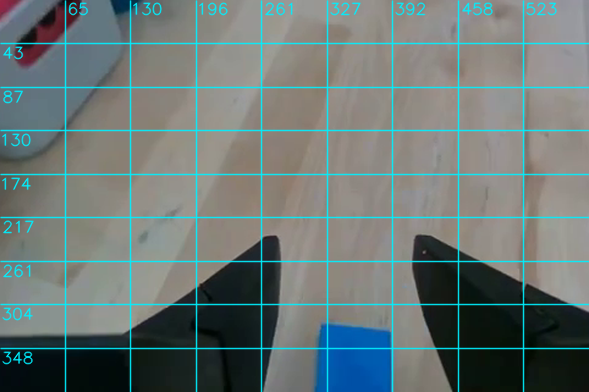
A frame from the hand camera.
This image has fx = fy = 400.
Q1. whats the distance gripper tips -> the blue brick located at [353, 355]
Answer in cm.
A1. 8.4

